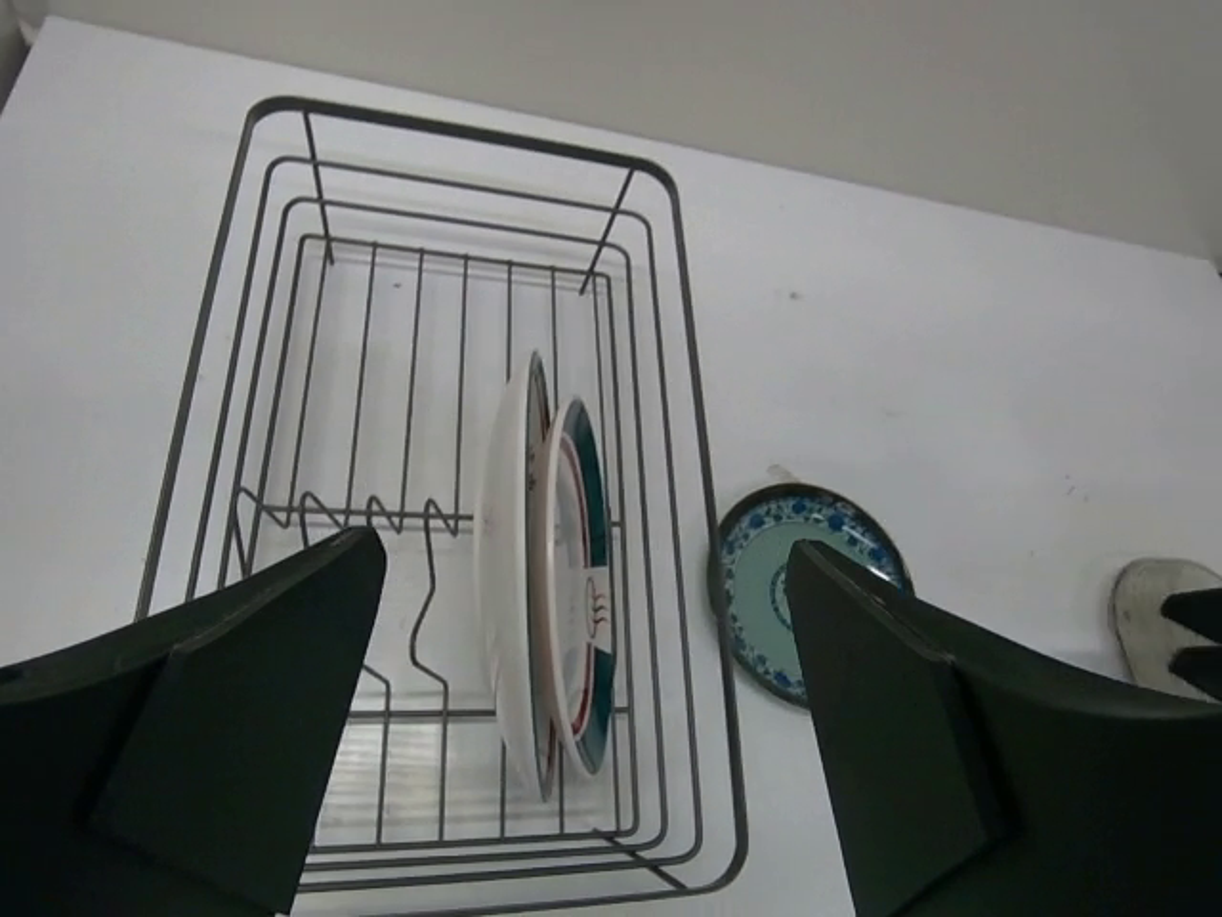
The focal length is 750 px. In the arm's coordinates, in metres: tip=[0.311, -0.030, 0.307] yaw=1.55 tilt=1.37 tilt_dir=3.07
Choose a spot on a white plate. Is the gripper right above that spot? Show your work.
White plate: pixel (508, 574)
Spot straight below the gripper: (488, 687)
Error right in the image ~ 0.000 m
Error up in the image ~ 0.034 m
Image right, in the arm's axes = (cos(yaw), sin(yaw)) = (cos(1.55), sin(1.55)) = (0.021, 1.000)
Image up, in the arm's axes = (-sin(yaw), cos(yaw)) = (-1.000, 0.021)
Move = error right * image right + error up * image up = 0.000 * (0.021, 1.000) + 0.034 * (-1.000, 0.021) = (-0.034, 0.001) m
Target = tip + move = (0.311, -0.030) + (-0.034, 0.001) = (0.277, -0.029) m
Distance to move = sqrt((-0.034)**2 + 0.001**2) = 0.034 m
Lined up (within 0.02 m)? 0.034 >= 0.02, so no
